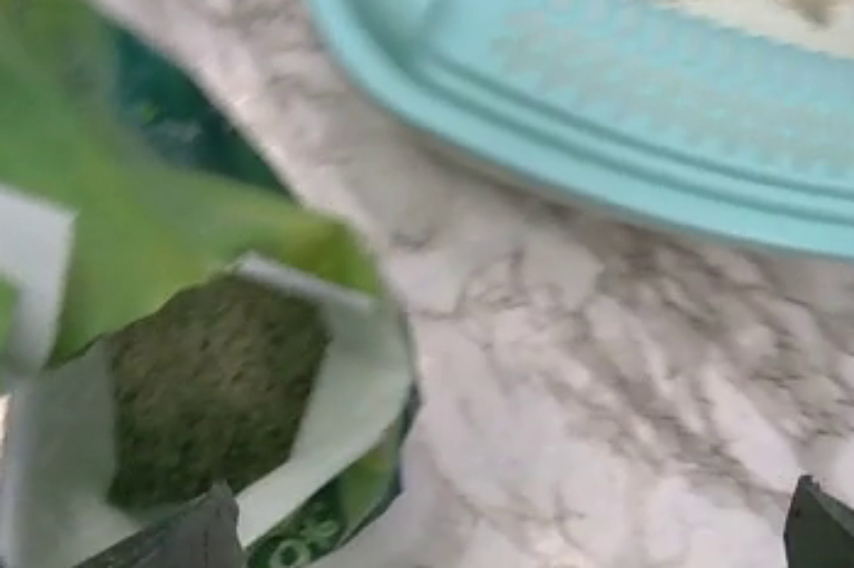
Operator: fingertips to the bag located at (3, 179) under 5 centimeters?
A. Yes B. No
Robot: B
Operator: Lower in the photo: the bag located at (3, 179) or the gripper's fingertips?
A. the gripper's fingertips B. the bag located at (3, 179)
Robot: A
